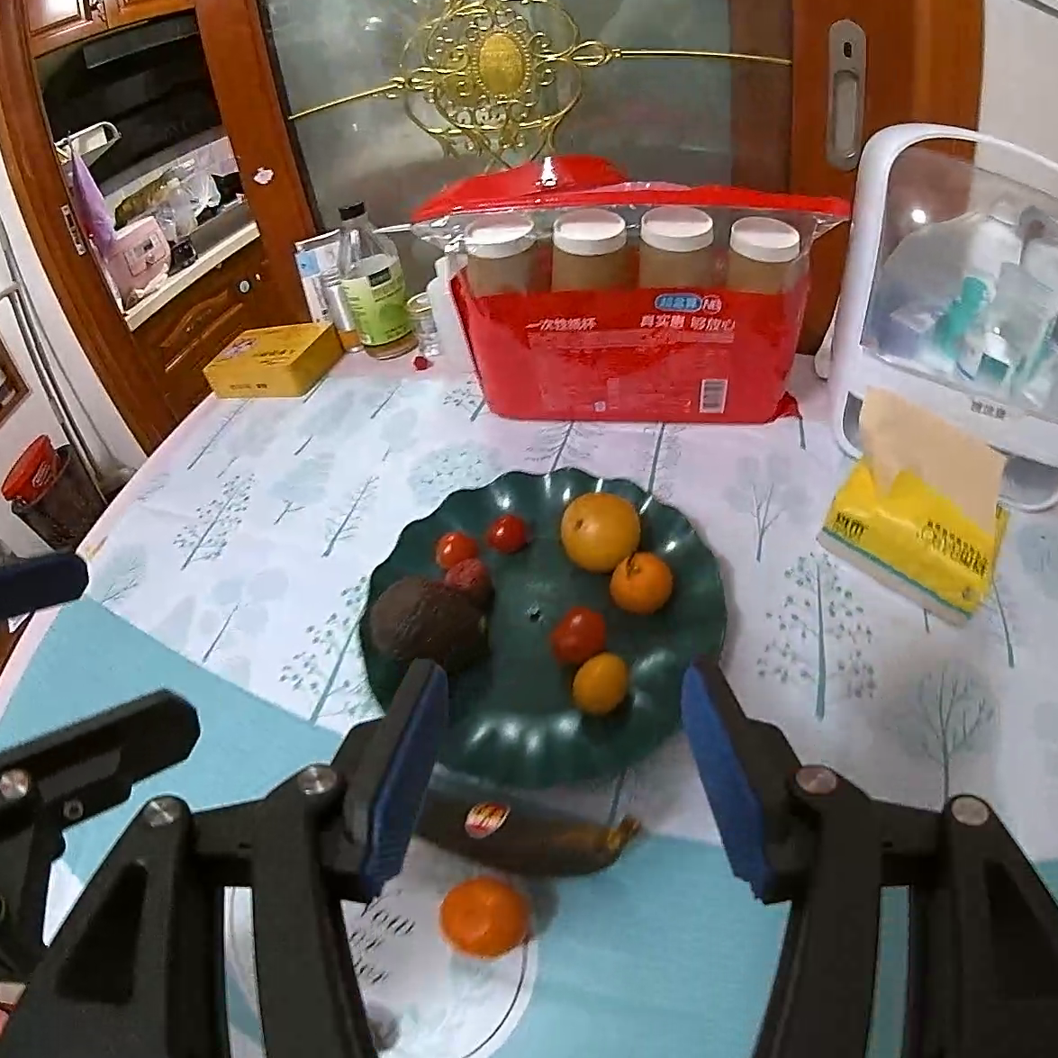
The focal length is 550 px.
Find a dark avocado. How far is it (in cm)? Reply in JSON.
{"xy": [419, 618], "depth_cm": 31.1}
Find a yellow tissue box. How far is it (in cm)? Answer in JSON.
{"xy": [269, 362], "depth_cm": 57.9}
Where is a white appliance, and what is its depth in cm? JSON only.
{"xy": [999, 289], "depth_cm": 31.7}
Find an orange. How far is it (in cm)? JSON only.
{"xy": [483, 915], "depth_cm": 21.6}
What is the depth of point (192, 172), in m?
1.133
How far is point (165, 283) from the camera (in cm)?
111.8
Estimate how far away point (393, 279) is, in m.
0.562
